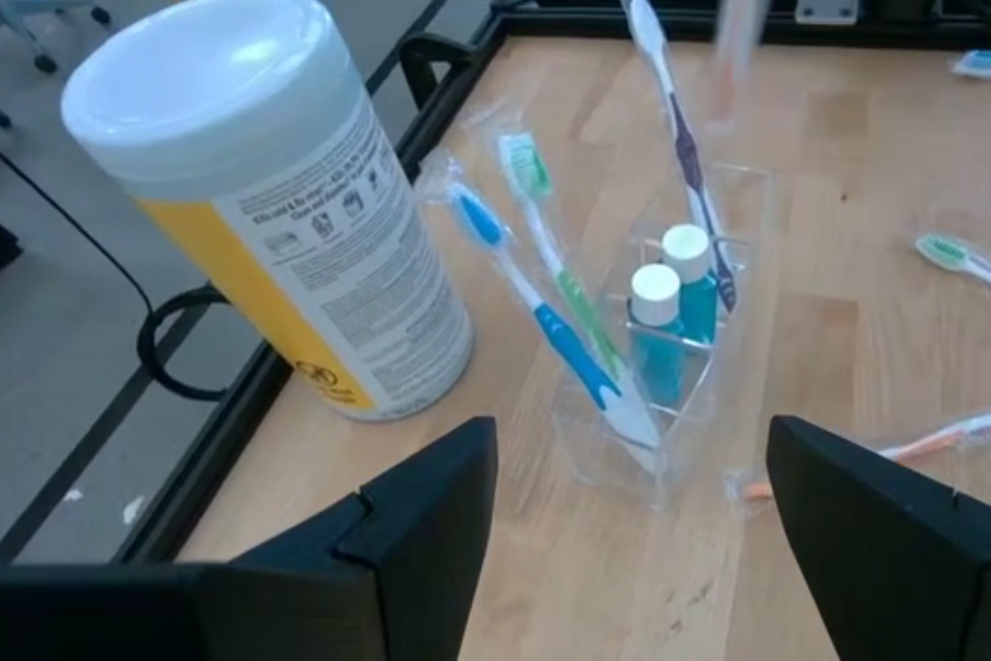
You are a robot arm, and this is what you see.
Distance from the claw tips to the small blue bottle at (687, 239) is estimated at 203 mm.
For the jaws to reach the white cylinder at (219, 111), they need to travel 132 mm left, 56 mm up and 122 mm forward.
Relative to the jaws, the side-to-side position of the toothbrush at (939, 249) is 220 mm right.
Counting only the direction the gripper points, the toothbrush at (939, 249) is ahead of the jaw tips by 278 mm.
